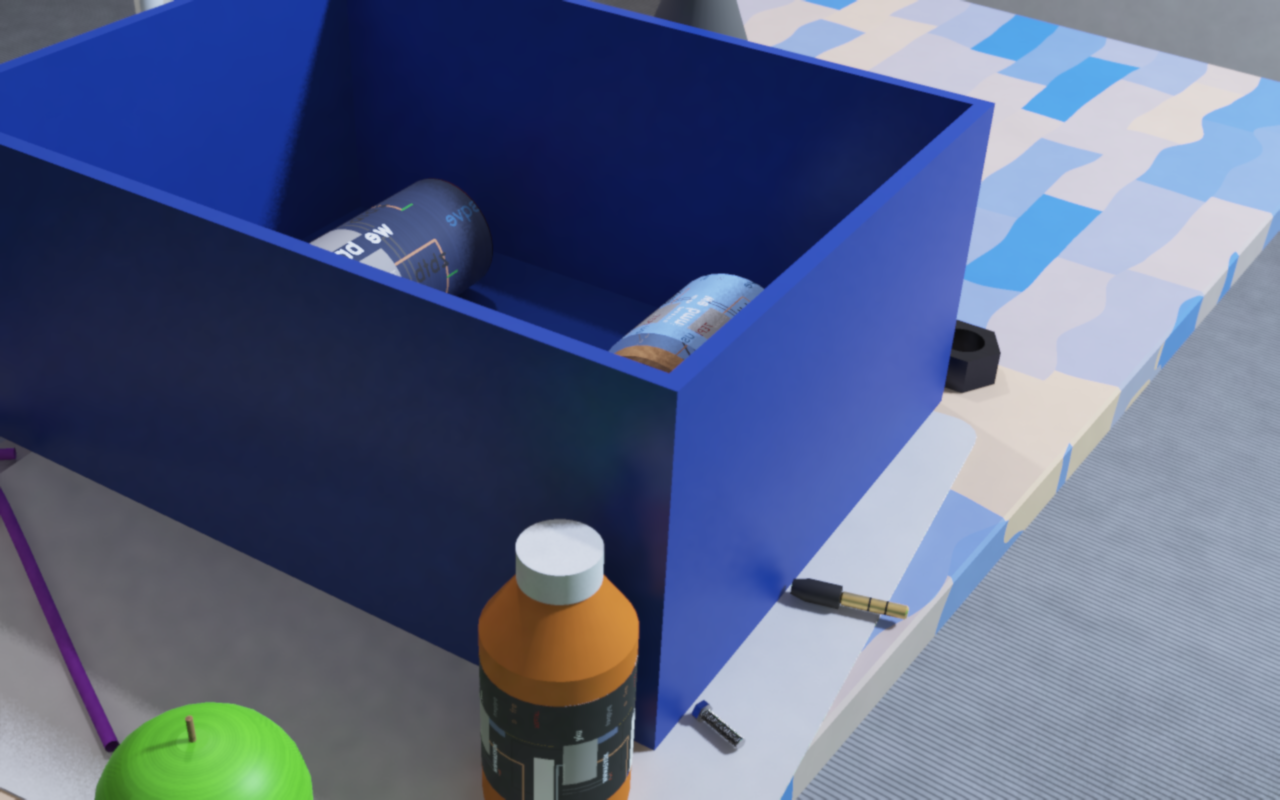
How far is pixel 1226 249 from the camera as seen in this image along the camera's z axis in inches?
38.71

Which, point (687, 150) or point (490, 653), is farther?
point (687, 150)

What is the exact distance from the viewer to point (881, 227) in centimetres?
63.9

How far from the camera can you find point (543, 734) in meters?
0.54

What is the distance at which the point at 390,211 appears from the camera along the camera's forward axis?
828 millimetres

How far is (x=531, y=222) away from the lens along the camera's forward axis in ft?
2.97

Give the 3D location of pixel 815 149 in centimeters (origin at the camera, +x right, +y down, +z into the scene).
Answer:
(8.9, -12.7, 78.0)

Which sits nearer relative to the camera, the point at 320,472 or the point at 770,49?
the point at 320,472

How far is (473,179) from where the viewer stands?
914 millimetres

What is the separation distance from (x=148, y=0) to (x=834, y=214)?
1333 mm

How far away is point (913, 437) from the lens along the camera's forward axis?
791 millimetres

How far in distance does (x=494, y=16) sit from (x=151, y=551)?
13.78 inches

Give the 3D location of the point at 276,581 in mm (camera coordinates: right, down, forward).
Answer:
(-161, 80, 679)

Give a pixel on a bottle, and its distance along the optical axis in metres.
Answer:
[557, 673], 0.520 metres

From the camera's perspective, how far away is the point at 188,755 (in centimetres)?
50.5

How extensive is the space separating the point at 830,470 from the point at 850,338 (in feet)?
0.22

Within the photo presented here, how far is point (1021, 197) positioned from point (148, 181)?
0.56 m

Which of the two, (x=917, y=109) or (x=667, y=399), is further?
(x=917, y=109)
